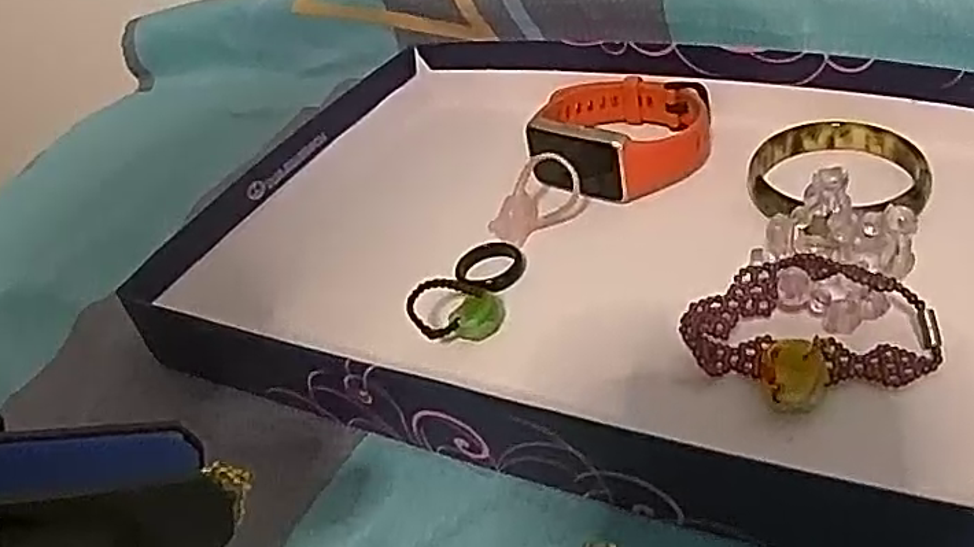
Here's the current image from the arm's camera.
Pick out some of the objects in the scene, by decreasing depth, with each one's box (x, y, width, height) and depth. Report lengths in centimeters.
1. orange smartwatch: [527, 77, 184, 126]; 28.1 cm
2. pink hair tie: [490, 152, 99, 96]; 27.8 cm
3. purple beaded bracelet: [679, 252, 265, 159]; 20.1 cm

